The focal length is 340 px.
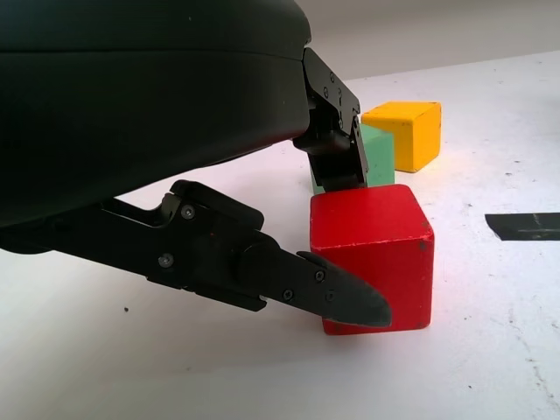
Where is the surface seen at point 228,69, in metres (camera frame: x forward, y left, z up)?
(0.062, 0.009, 0.025)

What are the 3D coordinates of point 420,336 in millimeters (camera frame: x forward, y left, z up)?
(149, -62, -57)

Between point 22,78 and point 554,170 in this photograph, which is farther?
point 554,170

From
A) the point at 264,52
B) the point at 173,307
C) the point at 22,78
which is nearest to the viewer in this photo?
the point at 22,78

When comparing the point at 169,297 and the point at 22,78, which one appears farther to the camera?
the point at 169,297

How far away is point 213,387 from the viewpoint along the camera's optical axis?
0.478 ft

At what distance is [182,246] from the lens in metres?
0.085

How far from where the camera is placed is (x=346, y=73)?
615mm

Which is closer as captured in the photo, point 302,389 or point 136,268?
point 136,268

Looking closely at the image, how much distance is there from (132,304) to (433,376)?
0.162 metres

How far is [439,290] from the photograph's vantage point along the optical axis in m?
0.169

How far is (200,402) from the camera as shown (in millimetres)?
140

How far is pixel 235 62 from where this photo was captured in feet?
0.208

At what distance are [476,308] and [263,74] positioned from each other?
0.485 ft

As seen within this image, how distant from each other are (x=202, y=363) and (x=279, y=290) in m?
0.085

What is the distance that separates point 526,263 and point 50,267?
1.001 feet

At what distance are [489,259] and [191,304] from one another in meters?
0.164

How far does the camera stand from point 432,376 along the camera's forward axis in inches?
5.23

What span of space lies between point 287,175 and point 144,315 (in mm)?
179

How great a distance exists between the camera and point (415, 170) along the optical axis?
27.4 centimetres

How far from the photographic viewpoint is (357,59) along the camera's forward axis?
0.599 metres

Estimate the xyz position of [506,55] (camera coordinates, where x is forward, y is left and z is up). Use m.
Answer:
(0.557, -0.373, 0.249)

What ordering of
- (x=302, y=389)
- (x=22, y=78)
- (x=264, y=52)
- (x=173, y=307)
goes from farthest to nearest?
(x=173, y=307) → (x=302, y=389) → (x=264, y=52) → (x=22, y=78)
